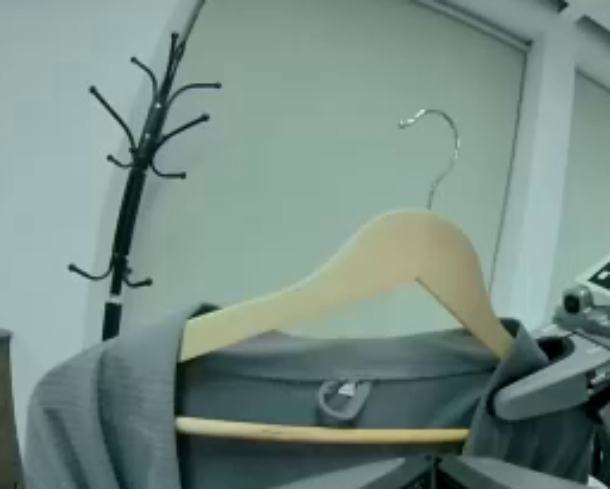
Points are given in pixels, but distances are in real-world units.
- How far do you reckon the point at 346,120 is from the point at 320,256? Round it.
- Estimated: 0.6 meters.
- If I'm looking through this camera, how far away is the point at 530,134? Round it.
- Somewhere near 1.5 meters.
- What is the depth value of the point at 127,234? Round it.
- About 1.1 meters.
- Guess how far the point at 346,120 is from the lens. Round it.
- Looks like 1.6 meters.
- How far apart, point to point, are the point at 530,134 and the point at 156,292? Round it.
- approx 1.8 meters
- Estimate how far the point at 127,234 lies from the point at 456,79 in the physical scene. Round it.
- approx 1.6 meters
